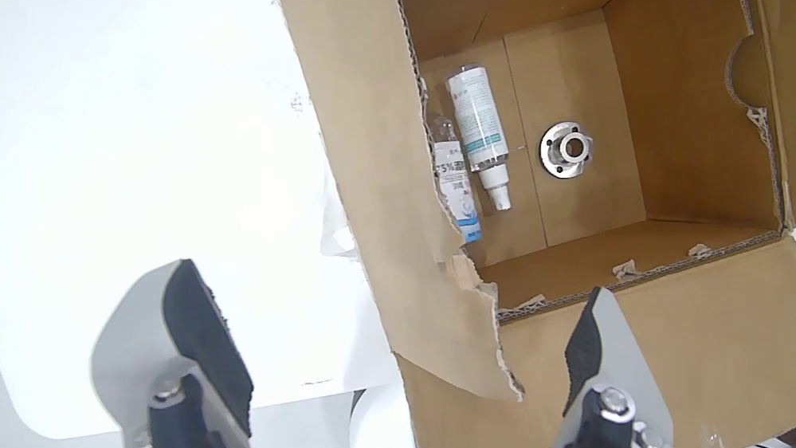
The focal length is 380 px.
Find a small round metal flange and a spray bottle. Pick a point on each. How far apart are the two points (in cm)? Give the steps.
Small round metal flange: pixel (567, 147), depth ~ 38.8 cm
Spray bottle: pixel (479, 127), depth ~ 36.0 cm
Offset across the image ~ 9.8 cm
Depth offset = 38.8 - 36.0 = 2.8 cm
Total distance = sqrt(offset across the image**2 + depth offset**2) = sqrt(9.8**2 + 2.8**2) = 10.2 cm
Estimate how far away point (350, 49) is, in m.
0.170
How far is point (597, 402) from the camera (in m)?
0.087
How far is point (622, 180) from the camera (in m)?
0.401
